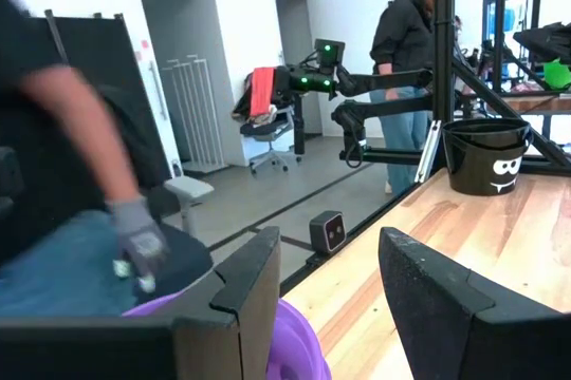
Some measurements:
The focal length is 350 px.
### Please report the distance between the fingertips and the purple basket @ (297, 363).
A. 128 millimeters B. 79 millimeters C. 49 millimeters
A

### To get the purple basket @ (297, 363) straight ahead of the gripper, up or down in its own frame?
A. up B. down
B

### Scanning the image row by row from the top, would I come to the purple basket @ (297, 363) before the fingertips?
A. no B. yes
A

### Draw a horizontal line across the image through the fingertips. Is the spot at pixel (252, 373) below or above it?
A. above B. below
B

